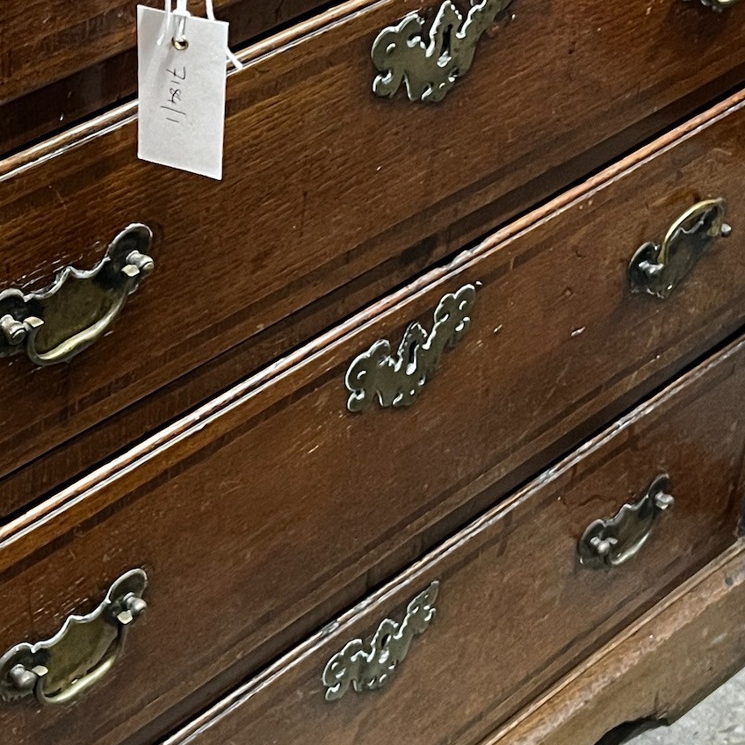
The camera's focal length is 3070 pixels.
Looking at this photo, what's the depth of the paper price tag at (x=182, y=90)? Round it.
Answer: 141 cm.
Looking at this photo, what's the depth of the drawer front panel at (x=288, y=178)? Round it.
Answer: 156 cm.
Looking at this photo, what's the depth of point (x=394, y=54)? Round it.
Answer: 157 cm.
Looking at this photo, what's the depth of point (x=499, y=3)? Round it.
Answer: 162 cm.
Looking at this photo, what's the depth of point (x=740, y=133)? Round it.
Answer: 189 cm.
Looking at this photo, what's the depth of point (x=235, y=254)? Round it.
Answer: 156 cm.
